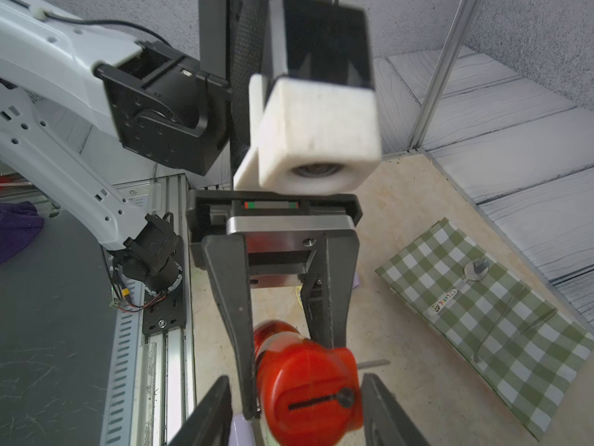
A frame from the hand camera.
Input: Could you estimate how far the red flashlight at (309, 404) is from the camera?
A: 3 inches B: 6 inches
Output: A
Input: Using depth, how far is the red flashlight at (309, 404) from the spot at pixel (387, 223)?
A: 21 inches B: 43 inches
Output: A
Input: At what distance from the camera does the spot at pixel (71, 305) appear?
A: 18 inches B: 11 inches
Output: A
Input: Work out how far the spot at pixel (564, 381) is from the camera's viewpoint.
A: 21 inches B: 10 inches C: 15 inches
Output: C
